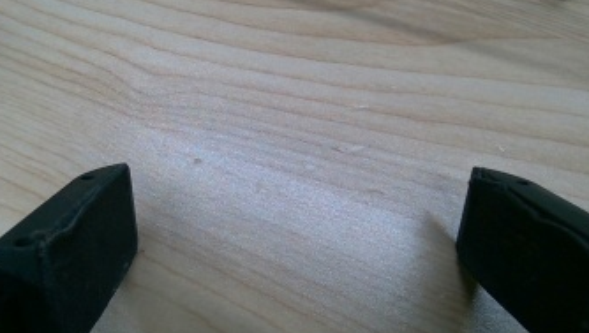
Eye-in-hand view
Between the spot at (300, 108) and the spot at (372, 261), what's the distance, in cm?

5.0 cm

What's the distance to the spot at (300, 108) from the camera position, in cm?

12.0 cm

Camera distance of the spot at (395, 23), in cm?

13.9 cm

Find the distance between the spot at (267, 203) and the camera. [cm]

10.4 cm

